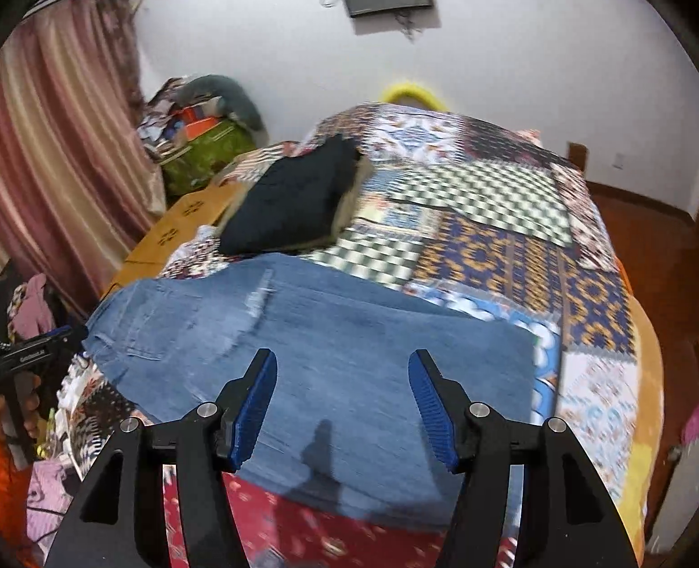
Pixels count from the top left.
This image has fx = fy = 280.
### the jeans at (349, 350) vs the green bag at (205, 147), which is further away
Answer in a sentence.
Comparing the jeans at (349, 350) with the green bag at (205, 147), the object at greater depth is the green bag.

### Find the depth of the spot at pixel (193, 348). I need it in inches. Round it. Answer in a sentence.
The distance between the camera and the spot at pixel (193, 348) comes out to 10 in.

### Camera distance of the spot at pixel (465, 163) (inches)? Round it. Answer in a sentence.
Relative to the camera, the spot at pixel (465, 163) sits at a depth of 18 in.

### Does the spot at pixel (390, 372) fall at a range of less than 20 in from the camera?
Yep

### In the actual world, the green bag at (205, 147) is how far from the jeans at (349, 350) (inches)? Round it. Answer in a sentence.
A string stretched from the green bag at (205, 147) to the jeans at (349, 350) would measure 60 in.

